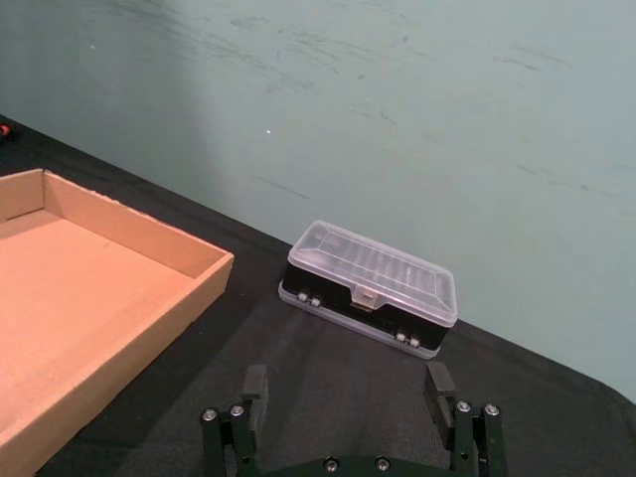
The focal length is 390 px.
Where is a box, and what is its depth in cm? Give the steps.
Position in the image: (356, 282)
Opposite edges: (288, 255), (455, 322)
Size in the image = sqrt((455 - 288)^2 + (322 - 255)^2) = 180 px
Real size ≈ 15.3 cm
Distance from the camera = focal length * real size / size in the image = 390 * 15.3 / 180 = 33.1 cm
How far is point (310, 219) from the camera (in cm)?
73.6
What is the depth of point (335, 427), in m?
0.26
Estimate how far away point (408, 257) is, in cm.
40.3
